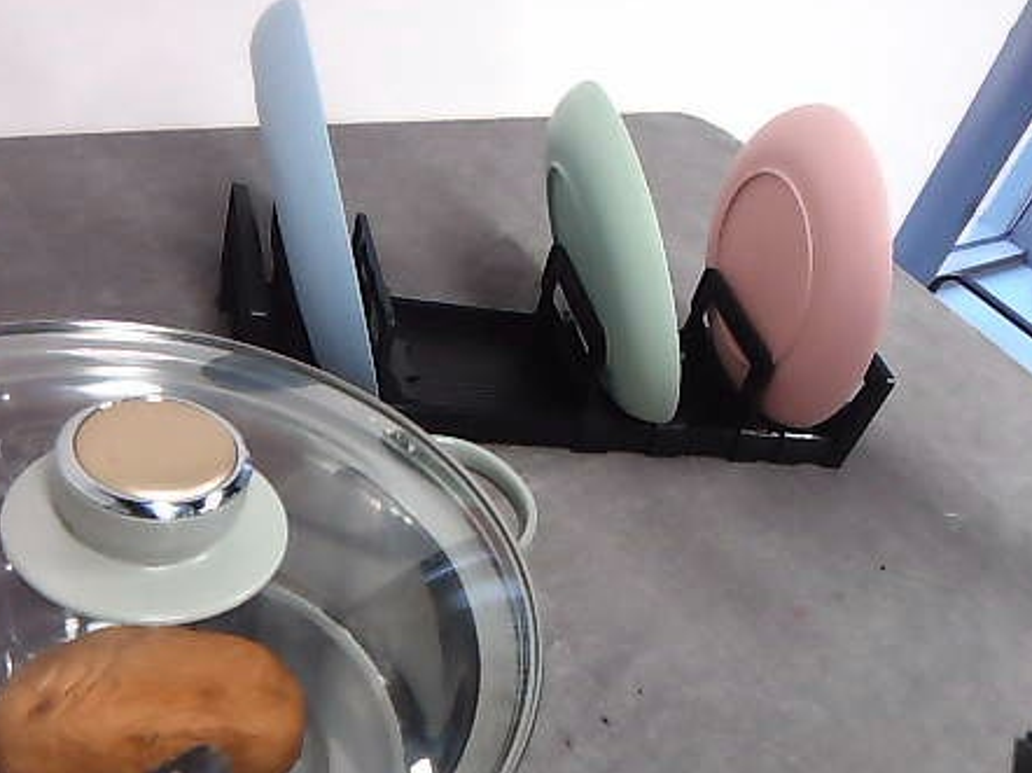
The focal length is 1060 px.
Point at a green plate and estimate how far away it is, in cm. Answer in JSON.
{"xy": [603, 223], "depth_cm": 55.3}
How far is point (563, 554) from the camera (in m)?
0.587
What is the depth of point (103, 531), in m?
0.267
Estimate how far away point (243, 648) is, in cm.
36.1
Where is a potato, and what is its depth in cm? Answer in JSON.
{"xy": [106, 706], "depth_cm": 33.1}
